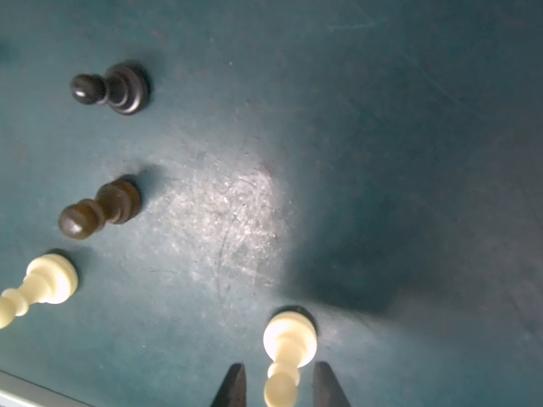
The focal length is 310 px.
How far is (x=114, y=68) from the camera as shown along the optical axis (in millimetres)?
107

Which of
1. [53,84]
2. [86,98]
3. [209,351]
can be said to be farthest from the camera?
[209,351]

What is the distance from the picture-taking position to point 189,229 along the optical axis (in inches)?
4.90

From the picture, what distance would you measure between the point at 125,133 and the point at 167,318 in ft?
0.253

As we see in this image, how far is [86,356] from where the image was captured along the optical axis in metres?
0.156

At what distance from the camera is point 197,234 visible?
124mm

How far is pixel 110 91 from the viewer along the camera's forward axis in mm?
101

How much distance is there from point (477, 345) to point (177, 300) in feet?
0.396

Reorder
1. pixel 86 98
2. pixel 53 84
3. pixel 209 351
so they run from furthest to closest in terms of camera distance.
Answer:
pixel 209 351 → pixel 53 84 → pixel 86 98

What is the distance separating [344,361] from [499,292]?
6.2 centimetres

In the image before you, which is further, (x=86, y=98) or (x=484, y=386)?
(x=484, y=386)

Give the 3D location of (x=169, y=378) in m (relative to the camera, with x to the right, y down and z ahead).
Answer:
(-0.050, 0.080, 0.149)

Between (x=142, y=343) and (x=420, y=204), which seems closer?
(x=420, y=204)

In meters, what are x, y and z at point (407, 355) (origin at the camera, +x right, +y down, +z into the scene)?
(0.054, 0.056, 0.122)

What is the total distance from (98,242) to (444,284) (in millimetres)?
141

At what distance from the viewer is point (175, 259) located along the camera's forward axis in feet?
0.425

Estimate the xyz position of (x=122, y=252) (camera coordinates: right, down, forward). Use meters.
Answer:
(-0.065, 0.020, 0.134)

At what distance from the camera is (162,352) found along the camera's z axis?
0.476 feet

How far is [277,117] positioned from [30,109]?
3.94 inches

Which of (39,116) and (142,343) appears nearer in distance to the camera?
(39,116)

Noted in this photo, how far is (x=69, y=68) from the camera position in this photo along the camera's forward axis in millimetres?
115

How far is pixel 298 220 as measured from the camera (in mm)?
115

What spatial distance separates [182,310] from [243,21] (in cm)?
11.0
